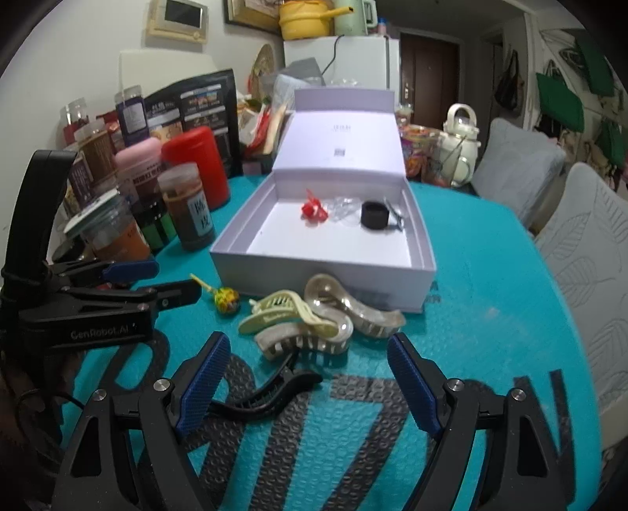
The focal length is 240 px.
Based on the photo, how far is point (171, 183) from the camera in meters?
0.256

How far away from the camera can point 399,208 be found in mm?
370

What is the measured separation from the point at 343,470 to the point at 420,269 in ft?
0.570

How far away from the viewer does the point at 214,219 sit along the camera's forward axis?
38.9cm

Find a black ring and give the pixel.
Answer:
(375, 214)

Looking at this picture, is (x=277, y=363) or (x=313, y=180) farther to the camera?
(x=313, y=180)

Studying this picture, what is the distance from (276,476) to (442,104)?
4.122 m

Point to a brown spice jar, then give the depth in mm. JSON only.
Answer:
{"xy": [188, 208], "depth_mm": 283}

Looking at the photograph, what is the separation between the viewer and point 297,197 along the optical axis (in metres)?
0.406

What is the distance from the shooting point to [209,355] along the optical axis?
0.300 ft

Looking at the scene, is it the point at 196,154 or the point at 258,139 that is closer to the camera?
the point at 196,154

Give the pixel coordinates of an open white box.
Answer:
[227,251]

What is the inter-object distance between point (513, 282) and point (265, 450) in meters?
0.341

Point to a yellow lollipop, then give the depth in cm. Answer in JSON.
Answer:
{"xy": [227, 300], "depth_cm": 22.7}

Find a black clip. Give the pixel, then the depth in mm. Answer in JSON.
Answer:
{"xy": [274, 393], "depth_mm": 161}

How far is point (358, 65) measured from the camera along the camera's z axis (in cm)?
73.4

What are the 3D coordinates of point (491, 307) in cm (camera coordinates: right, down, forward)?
(21.1, 4.5, 21.8)

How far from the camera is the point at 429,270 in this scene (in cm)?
19.2

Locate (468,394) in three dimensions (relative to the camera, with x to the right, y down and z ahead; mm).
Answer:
(57, 45, 64)

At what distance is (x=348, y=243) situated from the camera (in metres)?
0.312

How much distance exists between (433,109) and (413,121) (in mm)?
392
